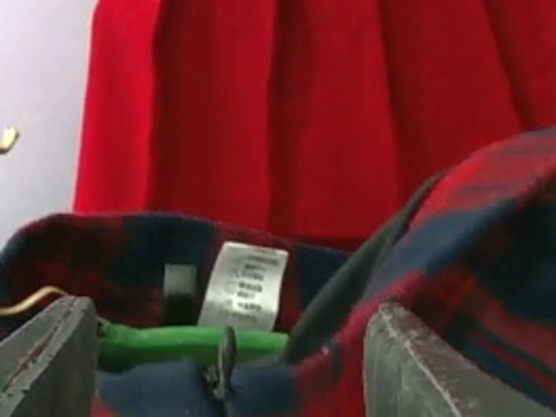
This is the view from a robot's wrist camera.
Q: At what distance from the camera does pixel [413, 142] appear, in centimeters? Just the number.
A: 64.7
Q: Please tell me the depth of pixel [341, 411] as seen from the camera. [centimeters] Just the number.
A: 22.4
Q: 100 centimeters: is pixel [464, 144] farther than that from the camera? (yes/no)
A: no
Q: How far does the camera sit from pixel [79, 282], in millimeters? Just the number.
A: 316
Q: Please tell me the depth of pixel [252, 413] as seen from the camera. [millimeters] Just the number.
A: 210
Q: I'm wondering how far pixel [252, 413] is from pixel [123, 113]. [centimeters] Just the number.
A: 44.1
